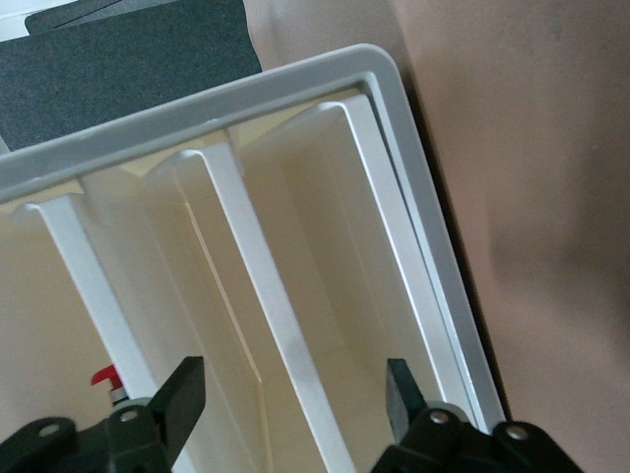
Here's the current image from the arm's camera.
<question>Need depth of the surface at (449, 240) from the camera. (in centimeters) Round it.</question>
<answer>Estimated at 18 cm.</answer>
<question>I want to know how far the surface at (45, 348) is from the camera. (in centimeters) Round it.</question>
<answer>Roughly 20 cm from the viewpoint.</answer>
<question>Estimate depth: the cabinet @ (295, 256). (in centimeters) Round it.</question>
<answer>Somewhere near 49 cm.</answer>
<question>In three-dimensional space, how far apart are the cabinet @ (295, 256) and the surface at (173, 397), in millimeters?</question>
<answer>About 366 mm, straight-line.</answer>
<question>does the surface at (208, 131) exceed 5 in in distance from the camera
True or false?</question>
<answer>True</answer>
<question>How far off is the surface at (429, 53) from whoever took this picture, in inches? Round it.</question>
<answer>The depth is 6 in.</answer>
